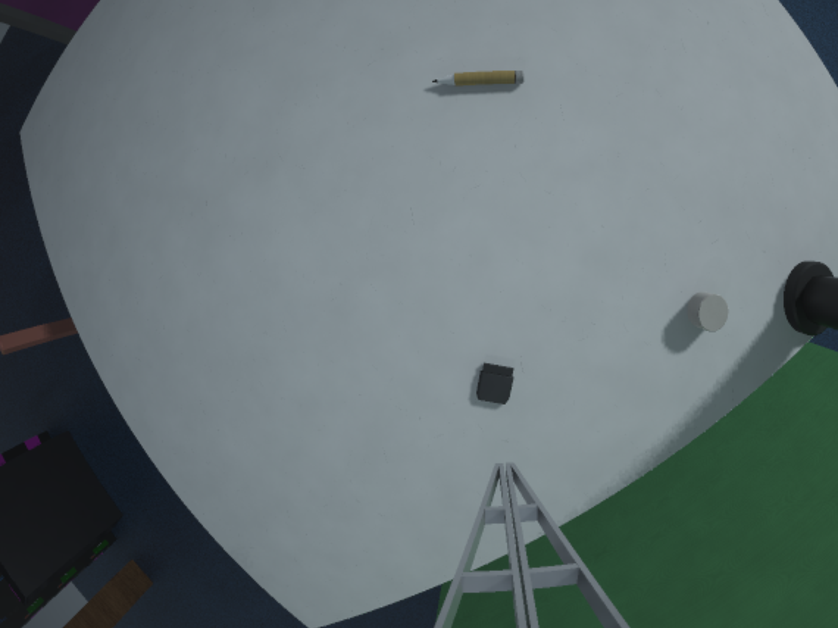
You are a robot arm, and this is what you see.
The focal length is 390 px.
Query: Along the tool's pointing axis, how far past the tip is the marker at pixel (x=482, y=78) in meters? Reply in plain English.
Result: I'd say 0.242 m.
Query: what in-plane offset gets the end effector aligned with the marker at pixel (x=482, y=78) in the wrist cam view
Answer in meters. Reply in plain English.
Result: I'd say 0.001 m to the left and 0.257 m up.
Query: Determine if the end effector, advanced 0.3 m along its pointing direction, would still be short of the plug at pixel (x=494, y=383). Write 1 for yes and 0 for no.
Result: 0
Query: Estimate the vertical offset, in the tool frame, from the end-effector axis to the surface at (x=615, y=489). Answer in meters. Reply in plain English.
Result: Shift 0.182 m down to line up.
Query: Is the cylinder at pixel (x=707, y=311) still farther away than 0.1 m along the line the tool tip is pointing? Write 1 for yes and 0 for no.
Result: 1
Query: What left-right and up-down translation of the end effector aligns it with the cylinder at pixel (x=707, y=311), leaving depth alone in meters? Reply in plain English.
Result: Go 0.225 m to the right and 0.033 m up.
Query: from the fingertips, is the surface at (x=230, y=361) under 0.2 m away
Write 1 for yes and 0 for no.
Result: 0
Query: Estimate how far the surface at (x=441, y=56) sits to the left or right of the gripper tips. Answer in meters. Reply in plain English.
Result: Roughly 0.043 m to the left.
